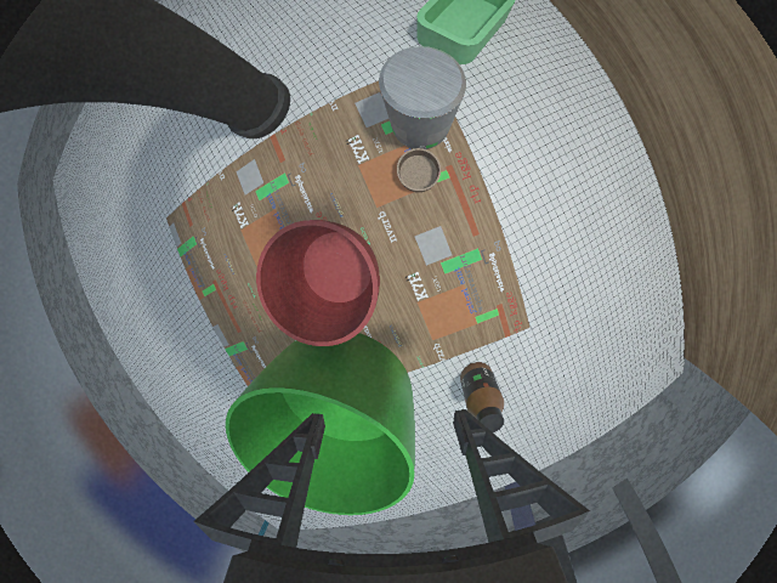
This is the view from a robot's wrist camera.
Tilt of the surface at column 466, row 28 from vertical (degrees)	90°
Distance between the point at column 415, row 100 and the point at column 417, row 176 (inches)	5.0 in
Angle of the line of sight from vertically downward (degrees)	17°
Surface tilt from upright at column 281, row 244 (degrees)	6°
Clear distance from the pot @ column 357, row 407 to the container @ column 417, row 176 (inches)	7.2 in
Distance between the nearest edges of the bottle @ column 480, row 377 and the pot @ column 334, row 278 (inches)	6.0 in
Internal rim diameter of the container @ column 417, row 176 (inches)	1.7 in
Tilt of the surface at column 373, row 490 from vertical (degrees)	1°
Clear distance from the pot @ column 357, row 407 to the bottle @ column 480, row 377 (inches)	2.5 in
